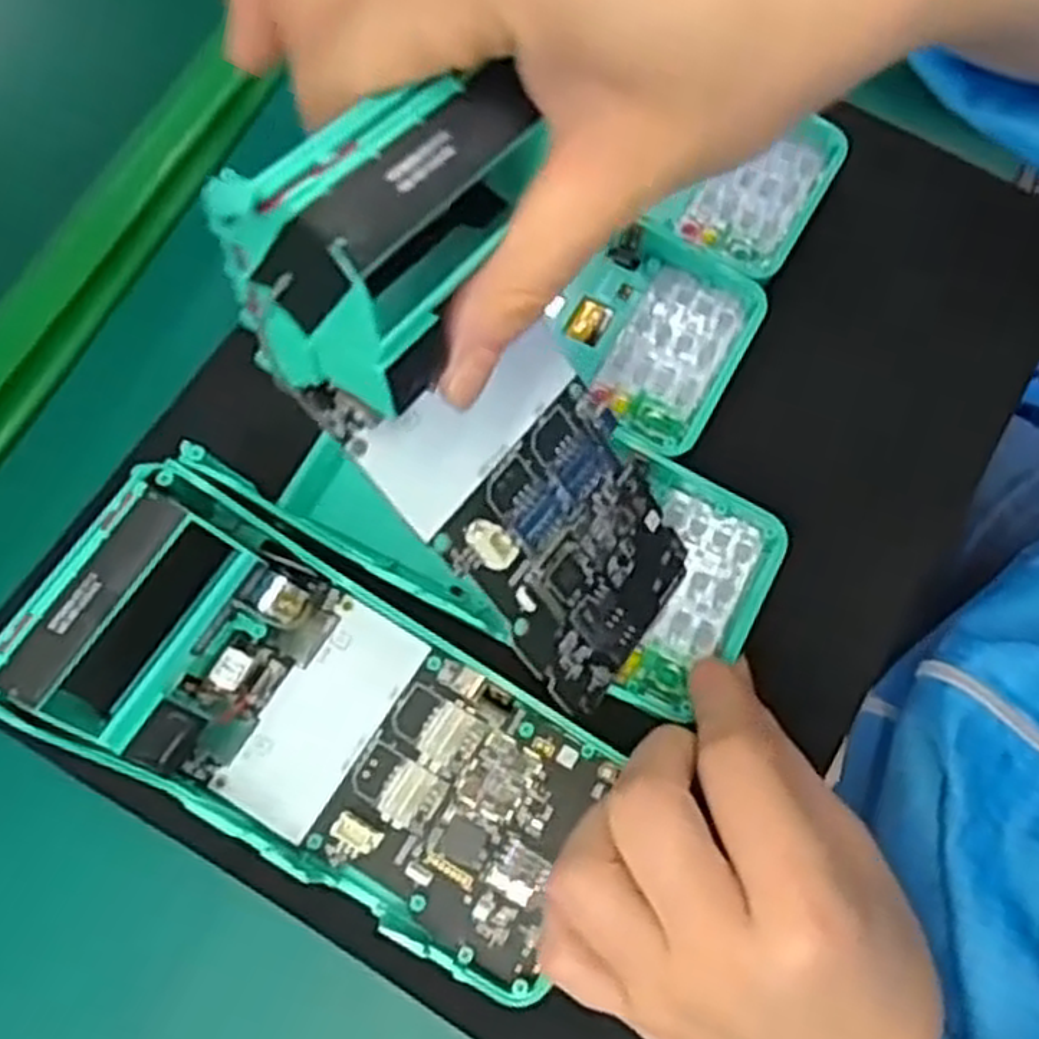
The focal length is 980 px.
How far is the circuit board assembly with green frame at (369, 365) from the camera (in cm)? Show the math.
Edges: (364, 102), (576, 714)
Physical size ≈ 16.1 cm
Apparent size = √((576 − 364)² + (714 − 102)²) = 648 px
Distance = focal length × physical size ÷ apparent size = 980 × 16.1 ÷ 648 = 24.3 cm
